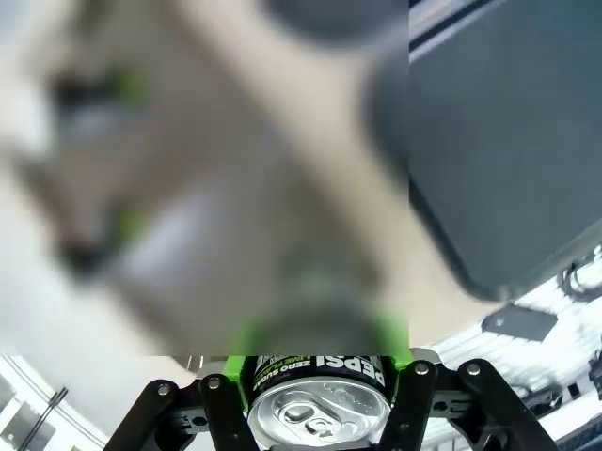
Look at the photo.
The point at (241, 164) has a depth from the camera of 28.9 centimeters.
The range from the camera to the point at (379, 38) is 22.5 centimeters.
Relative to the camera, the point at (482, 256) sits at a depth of 29.4 centimeters.
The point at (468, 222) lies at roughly 28.1 centimeters from the camera.
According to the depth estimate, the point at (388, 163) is 27.0 centimeters from the camera.
